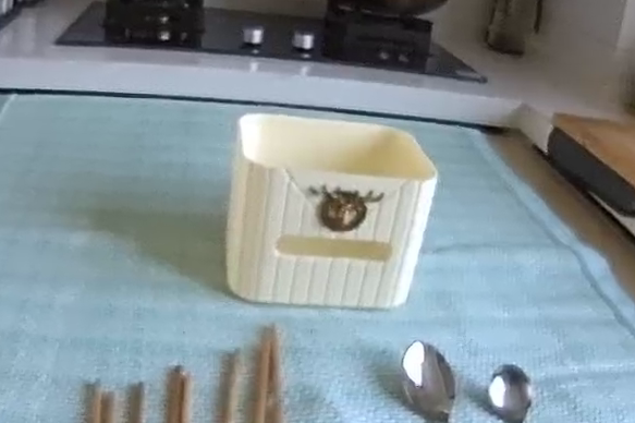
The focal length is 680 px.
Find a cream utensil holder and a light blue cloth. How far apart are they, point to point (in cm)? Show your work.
Cream utensil holder: at (330, 202), depth ≈ 52.1 cm
Light blue cloth: at (52, 256), depth ≈ 59.7 cm
Difference across the image ≈ 24.7 cm
Depth difference = 59.7 − 52.1 = 7.6 cm
Straight-line distance = √(difference across the image² + depth difference²) = √(24.7² + 7.6²) = 25.8 cm
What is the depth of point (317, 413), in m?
0.450
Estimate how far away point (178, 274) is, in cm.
59.6
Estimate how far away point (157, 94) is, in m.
1.003
